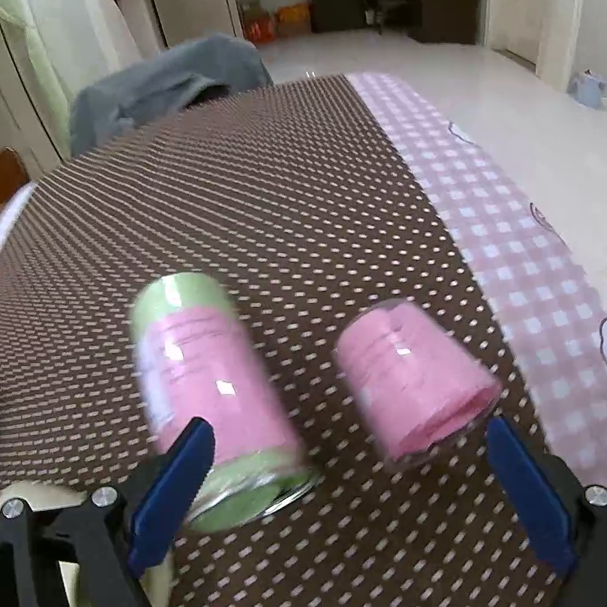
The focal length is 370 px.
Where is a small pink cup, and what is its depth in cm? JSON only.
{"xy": [420, 388], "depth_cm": 14.8}
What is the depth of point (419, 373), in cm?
15.3
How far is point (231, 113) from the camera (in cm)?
45.2
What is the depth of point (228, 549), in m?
0.163
